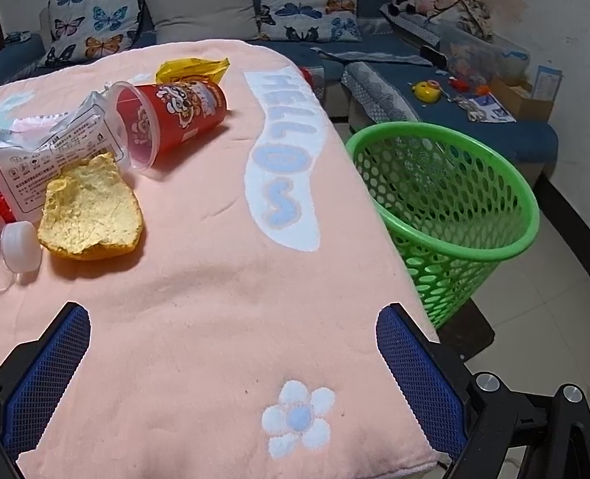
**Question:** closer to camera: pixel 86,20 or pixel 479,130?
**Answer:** Pixel 479,130.

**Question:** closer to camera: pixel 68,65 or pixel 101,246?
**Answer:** Pixel 101,246.

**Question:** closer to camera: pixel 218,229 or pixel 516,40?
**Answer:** Pixel 218,229.

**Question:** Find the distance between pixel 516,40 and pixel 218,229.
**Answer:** 181.4 centimeters.

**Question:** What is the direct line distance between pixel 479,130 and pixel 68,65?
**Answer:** 198.6 centimeters.

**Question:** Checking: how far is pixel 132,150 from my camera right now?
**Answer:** 28.5 centimeters.

